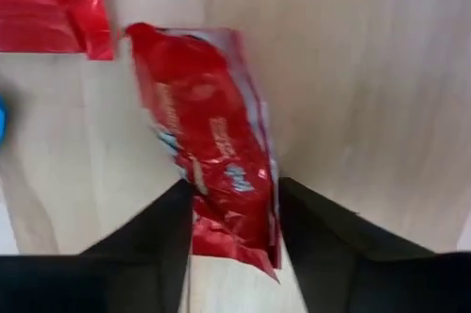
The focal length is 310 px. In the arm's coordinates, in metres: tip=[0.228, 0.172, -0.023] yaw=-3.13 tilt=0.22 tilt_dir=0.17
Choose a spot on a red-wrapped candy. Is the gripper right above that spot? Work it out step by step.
Red-wrapped candy: pixel (220, 153)
Where the gripper would land: (243, 193)
Error right in the image ≈ -0.005 m
Error up in the image ≈ 0.025 m
Image right, in the arm's axes = (cos(yaw), sin(yaw)) = (cos(-3.13), sin(-3.13)) = (-1.000, -0.012)
Image up, in the arm's axes = (-sin(yaw), cos(yaw)) = (0.012, -1.000)
Move = error right × image right + error up × image up = -0.005 × (-1.000, -0.012) + 0.025 × (0.012, -1.000) = (0.005, -0.025) m
Target = tip + move = (0.228, 0.172) + (0.005, -0.025) = (0.233, 0.147) m
Distance to move = √(0.005² + (-0.025)²) = 0.025 m
Lined up (within 0.02 m)? 0.025 ≥ 0.02, so no
